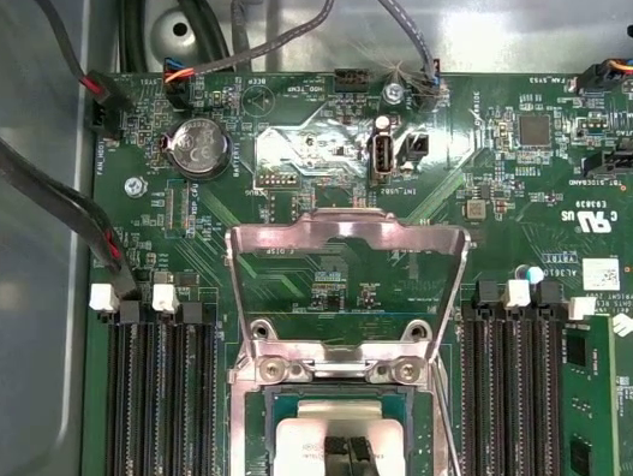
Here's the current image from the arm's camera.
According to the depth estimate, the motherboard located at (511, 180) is 0.173 m from the camera.
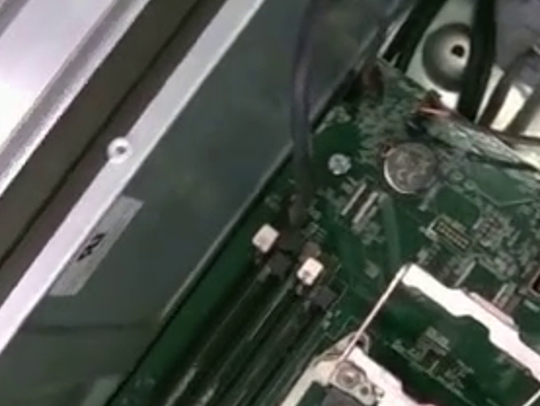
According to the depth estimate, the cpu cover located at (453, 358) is 0.286 m from the camera.
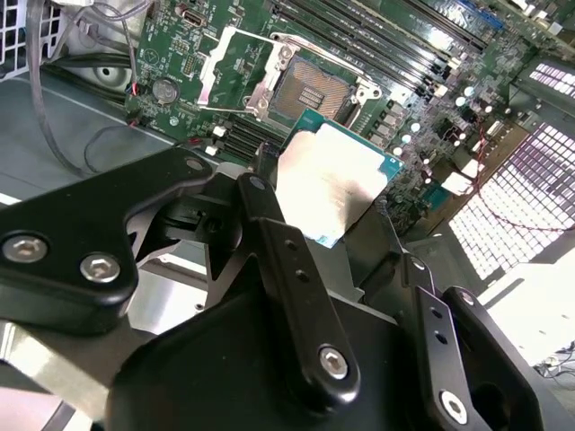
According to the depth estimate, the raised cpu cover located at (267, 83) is 0.290 m from the camera.
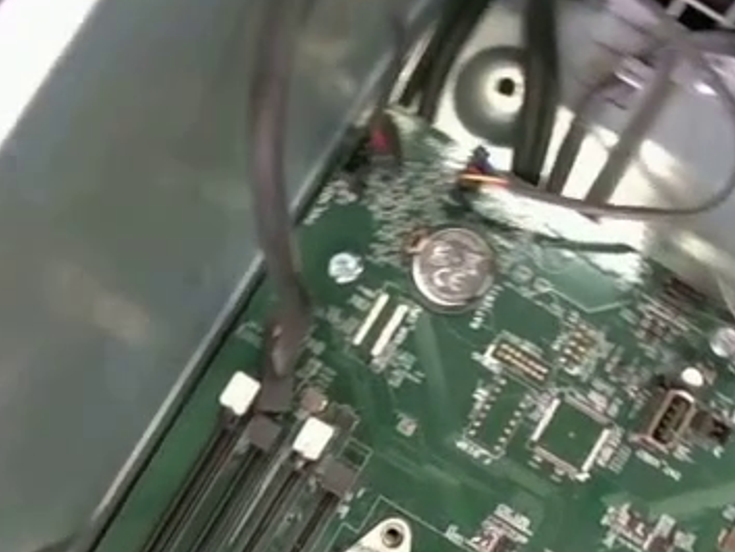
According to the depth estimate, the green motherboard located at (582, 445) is 0.206 m from the camera.
